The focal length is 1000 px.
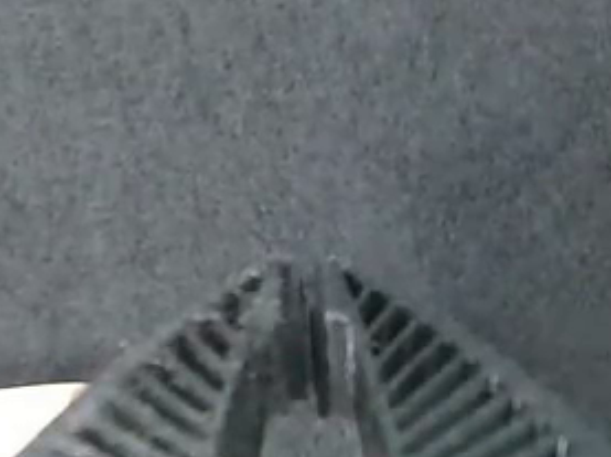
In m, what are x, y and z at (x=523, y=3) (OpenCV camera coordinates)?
(0.032, -0.033, 0.145)

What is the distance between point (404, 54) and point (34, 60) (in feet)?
0.19

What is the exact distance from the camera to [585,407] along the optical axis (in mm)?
146

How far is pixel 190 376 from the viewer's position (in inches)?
4.19

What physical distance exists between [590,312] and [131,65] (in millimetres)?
79

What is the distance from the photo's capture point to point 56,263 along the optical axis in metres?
0.16

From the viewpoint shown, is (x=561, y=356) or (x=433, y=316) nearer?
(x=433, y=316)

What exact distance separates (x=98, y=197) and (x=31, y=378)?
3.0 cm

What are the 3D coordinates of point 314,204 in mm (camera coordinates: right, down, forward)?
(1, -4, 153)

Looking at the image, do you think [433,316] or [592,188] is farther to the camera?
[592,188]

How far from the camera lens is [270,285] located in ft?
0.40

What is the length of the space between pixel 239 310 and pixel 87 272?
5.0 centimetres

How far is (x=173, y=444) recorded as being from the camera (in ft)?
0.32

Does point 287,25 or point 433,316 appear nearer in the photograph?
point 433,316

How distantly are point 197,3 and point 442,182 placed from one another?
0.05 m

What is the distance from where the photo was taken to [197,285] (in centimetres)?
15.7

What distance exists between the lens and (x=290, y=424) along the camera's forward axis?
0.501 feet

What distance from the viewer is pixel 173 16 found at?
0.512 feet

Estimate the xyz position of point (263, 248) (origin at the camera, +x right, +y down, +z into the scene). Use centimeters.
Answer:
(-0.6, 0.3, 15.5)

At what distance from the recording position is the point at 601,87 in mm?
143

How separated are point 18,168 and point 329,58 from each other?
0.05 meters
